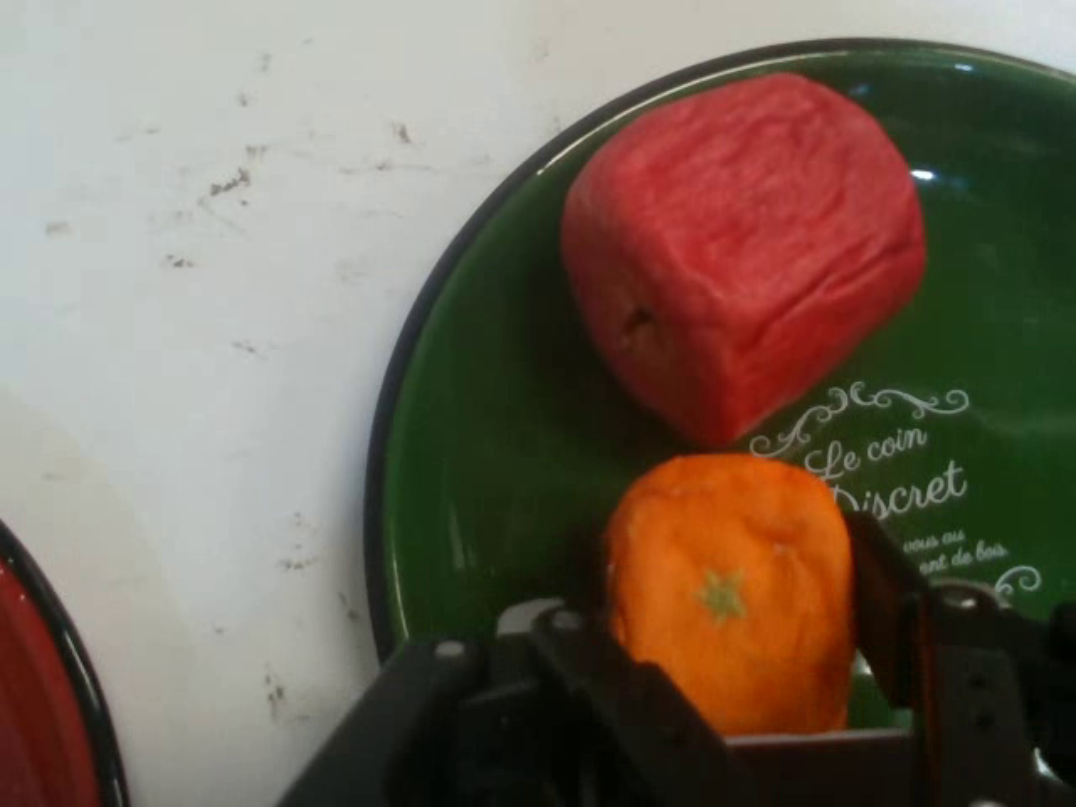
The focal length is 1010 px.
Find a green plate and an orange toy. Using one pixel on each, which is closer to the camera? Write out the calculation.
Green plate: pixel (510, 444), depth ~ 24.0 cm
Orange toy: pixel (730, 550), depth ~ 17.0 cm
Comparison: 17.0 < 24.0
Answer: orange toy
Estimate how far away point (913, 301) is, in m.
0.26
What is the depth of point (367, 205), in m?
0.28
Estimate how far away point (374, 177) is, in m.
0.28
